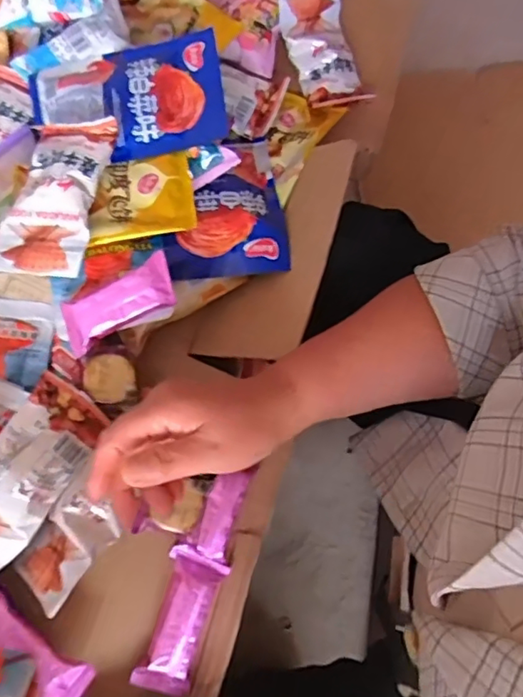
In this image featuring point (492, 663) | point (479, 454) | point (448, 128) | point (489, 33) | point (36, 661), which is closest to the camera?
point (492, 663)

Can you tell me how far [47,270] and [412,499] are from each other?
1.084 ft

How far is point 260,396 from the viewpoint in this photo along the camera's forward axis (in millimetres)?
390

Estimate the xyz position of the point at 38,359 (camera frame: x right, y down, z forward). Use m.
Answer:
(-0.180, 0.007, 0.464)

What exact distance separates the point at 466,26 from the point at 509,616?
110.1cm

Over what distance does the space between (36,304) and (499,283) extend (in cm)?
35.9

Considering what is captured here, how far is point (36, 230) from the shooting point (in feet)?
1.47

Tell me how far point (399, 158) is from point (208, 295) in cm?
95.1

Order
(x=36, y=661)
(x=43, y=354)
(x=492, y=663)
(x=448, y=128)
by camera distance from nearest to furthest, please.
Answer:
(x=492, y=663)
(x=36, y=661)
(x=43, y=354)
(x=448, y=128)

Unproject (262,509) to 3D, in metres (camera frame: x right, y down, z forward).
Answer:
(0.001, 0.134, 0.498)

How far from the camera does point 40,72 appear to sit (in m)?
0.51

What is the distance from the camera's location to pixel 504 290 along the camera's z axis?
41.1 cm

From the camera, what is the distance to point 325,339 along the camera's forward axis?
42.7cm

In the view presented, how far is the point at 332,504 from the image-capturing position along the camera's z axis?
0.97 meters

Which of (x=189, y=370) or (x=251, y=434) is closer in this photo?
(x=251, y=434)

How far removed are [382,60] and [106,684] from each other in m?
1.09

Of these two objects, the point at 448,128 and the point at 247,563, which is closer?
the point at 247,563

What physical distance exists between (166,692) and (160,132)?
442 millimetres

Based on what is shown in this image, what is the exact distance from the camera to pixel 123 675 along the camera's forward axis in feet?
1.48

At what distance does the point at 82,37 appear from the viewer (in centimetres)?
50.5

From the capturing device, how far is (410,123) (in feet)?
4.00

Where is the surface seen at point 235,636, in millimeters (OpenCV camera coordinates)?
(-21, 223, 468)

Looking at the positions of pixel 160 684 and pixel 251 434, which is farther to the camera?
pixel 160 684
